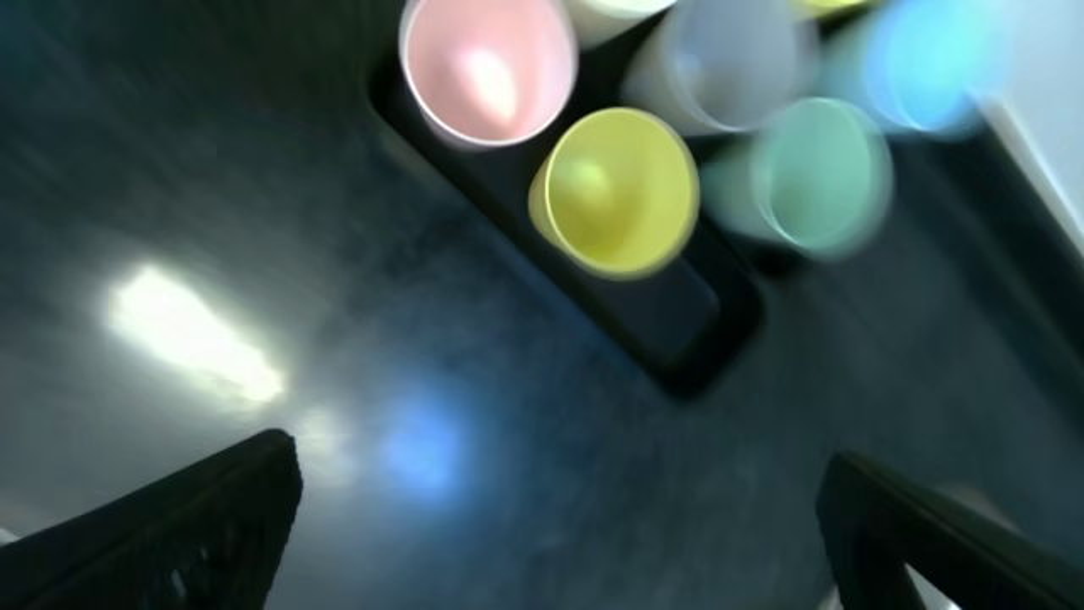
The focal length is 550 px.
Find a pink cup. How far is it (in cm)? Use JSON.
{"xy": [486, 49], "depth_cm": 27.9}
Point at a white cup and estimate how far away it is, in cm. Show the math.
Location: (720, 70)
Endpoints: (630, 67), (812, 67)
Span in the image = 812 - 630 = 182 px
Real span ≈ 9.1 cm
Distance = focal length × real span / span in the image = 550 × 9.1 / 182 = 27.5 cm
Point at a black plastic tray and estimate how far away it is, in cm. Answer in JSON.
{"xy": [680, 316], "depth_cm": 36.9}
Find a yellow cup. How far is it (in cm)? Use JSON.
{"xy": [615, 188], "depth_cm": 31.5}
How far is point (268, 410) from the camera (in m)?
0.312
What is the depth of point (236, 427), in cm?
30.8
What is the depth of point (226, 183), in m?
0.297
